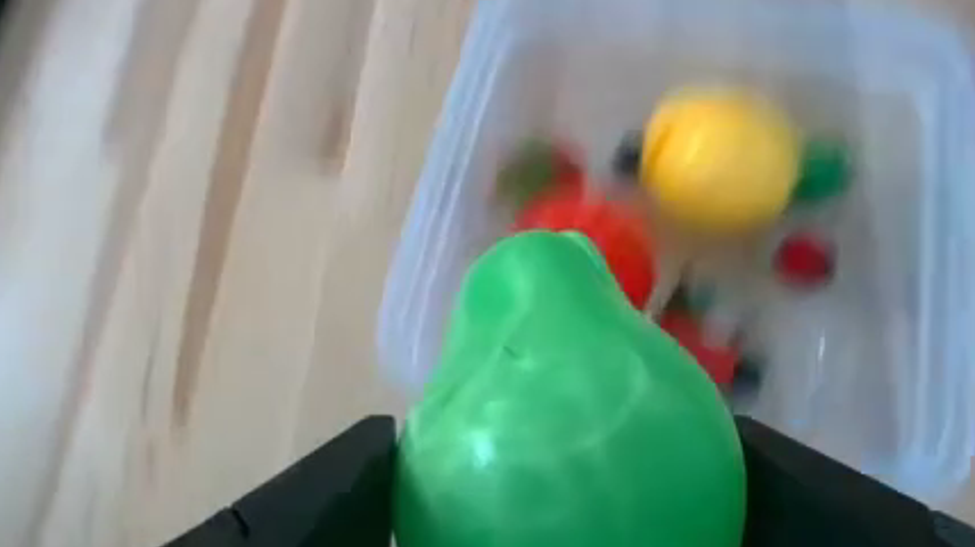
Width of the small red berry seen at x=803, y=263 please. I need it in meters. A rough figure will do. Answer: 0.02
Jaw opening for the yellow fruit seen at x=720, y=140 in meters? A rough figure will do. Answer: 0.06
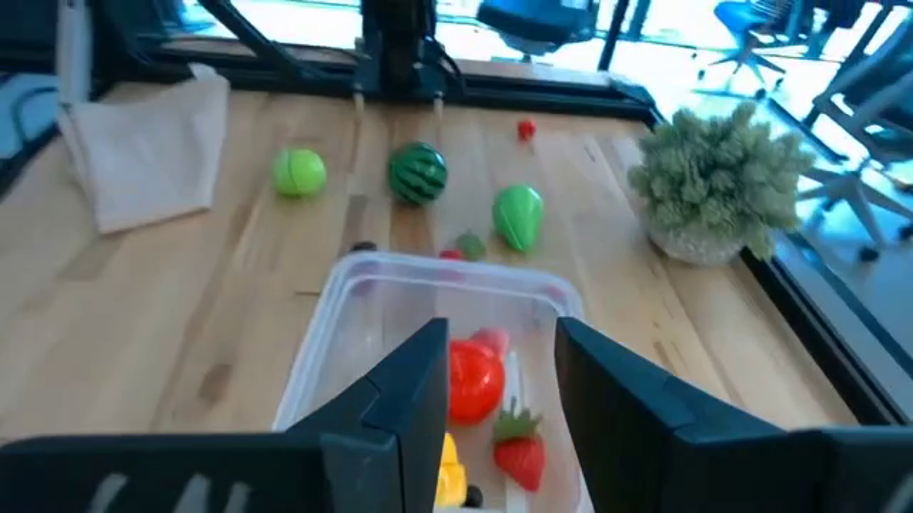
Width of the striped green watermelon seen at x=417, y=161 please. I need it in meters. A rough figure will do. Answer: 0.06
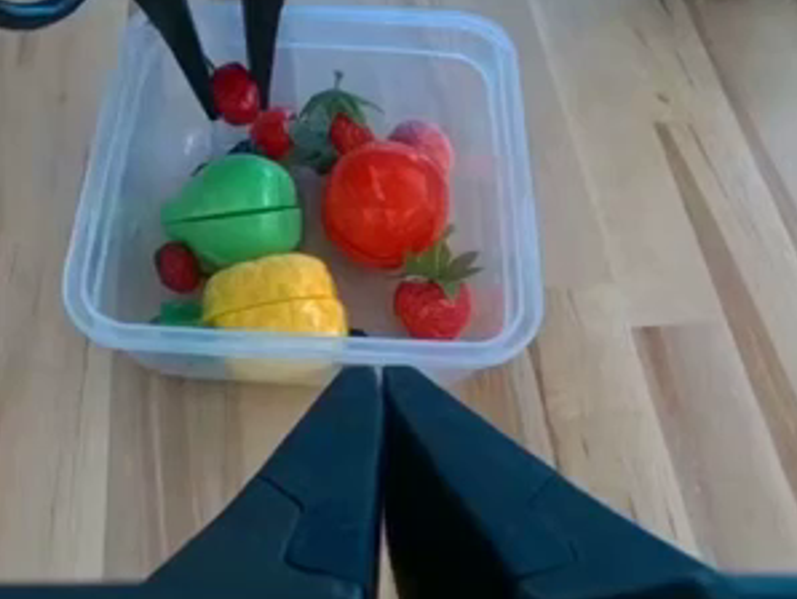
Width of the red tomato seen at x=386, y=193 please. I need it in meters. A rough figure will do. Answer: 0.05
